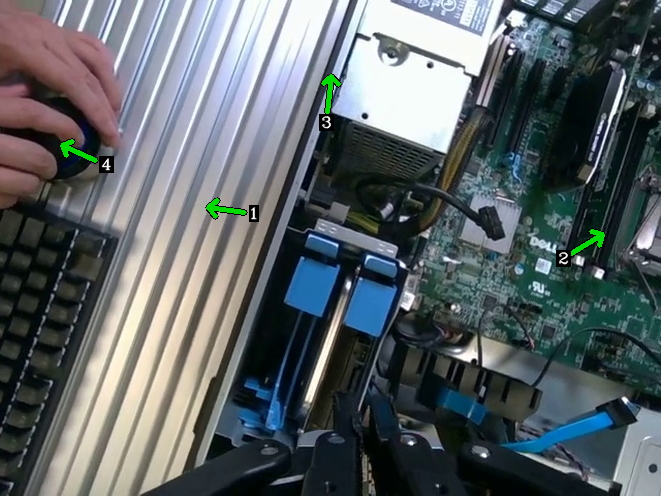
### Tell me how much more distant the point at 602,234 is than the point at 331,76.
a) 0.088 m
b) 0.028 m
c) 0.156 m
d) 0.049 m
c)

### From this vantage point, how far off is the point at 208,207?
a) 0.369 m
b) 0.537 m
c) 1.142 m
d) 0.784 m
a)

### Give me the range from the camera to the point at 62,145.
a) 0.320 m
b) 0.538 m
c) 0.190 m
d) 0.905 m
a)

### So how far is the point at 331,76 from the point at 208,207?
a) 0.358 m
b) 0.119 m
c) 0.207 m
c)

